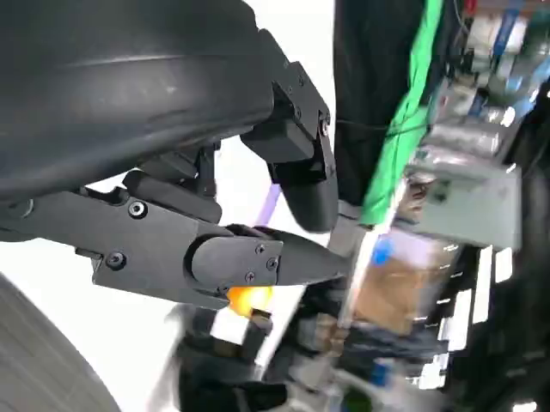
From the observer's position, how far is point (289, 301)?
27.97 inches

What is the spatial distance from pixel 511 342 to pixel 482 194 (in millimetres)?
2652

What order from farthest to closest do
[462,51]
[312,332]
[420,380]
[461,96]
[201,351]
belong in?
[461,96]
[420,380]
[312,332]
[462,51]
[201,351]

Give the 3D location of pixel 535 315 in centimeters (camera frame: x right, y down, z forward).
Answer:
(226.8, 96.3, 296.1)

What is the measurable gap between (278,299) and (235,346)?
0.246 m

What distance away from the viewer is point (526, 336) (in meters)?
2.979

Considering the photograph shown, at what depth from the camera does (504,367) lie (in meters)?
3.113

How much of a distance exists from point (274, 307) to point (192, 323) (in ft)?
0.933

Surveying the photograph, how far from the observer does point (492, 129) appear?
4.487 m

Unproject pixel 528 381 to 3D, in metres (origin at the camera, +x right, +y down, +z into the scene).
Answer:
(2.091, 1.470, 2.807)

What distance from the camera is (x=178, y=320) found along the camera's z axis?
342mm

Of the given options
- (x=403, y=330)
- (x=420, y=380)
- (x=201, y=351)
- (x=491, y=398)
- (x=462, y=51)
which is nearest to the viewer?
(x=201, y=351)

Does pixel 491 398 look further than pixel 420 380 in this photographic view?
No

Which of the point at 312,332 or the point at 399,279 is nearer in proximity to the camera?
the point at 399,279

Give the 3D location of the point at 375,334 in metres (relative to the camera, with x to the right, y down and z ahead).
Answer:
(0.479, 0.636, 1.679)

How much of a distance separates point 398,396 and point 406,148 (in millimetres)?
3976

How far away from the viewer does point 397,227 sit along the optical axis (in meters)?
3.939

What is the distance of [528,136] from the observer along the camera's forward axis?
4169 millimetres

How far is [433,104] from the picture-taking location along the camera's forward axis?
116.7 centimetres

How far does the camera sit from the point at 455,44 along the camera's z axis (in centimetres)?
101.2

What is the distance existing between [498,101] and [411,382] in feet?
12.623

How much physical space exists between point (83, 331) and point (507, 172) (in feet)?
5.148

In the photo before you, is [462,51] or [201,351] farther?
[462,51]
